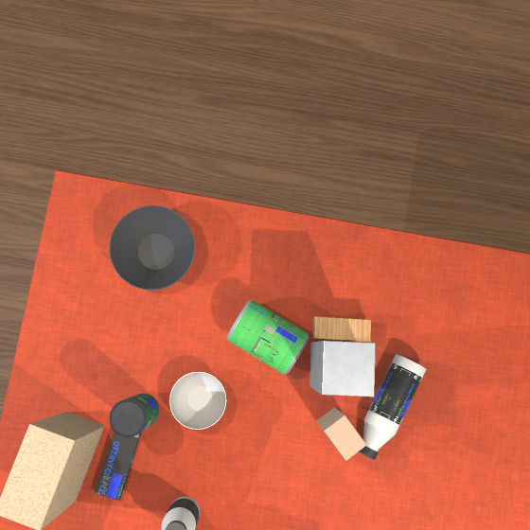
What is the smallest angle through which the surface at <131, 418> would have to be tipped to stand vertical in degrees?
90

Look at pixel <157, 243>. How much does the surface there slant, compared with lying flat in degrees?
0

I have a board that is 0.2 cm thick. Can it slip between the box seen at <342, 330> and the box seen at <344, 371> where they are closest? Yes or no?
Yes.

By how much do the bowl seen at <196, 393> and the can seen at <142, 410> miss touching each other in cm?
2.2

